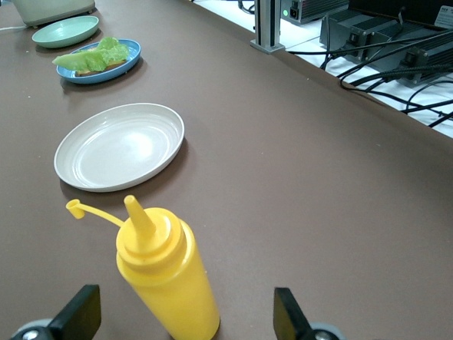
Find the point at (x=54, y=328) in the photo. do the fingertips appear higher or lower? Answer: higher
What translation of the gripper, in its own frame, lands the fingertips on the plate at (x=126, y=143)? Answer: 11.8 cm left, 9.0 cm up, 32.1 cm forward
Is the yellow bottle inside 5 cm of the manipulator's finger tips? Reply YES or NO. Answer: YES
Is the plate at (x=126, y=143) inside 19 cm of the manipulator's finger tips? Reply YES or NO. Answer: NO
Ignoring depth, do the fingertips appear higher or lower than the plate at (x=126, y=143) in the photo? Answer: lower
